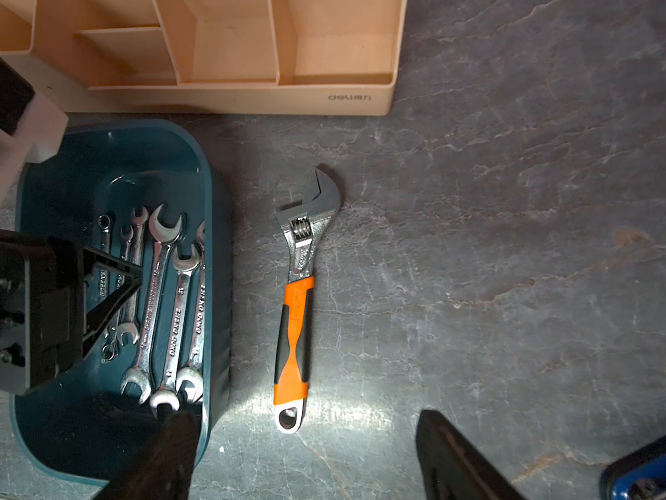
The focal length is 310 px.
Compared with the jaws, is the beige slotted file organiser at pixel (201, 49) on the left or the right? Tell me briefly. Left, I think.
Estimate how much forward motion is left before the fingertips come level with the orange-handled adjustable wrench at pixel (296, 310). Tell me briefly. Roughly 146 millimetres ahead of the tips.
Compute the distance along the gripper's forward axis from the finger tips to the beige slotted file organiser at pixel (201, 49). Tell me briefly. About 232 millimetres, forward only.
How much do the fingers need to go left or right to get in line with the orange-handled adjustable wrench at pixel (296, 310)? Tell me briefly. Close to 7 millimetres to the left.
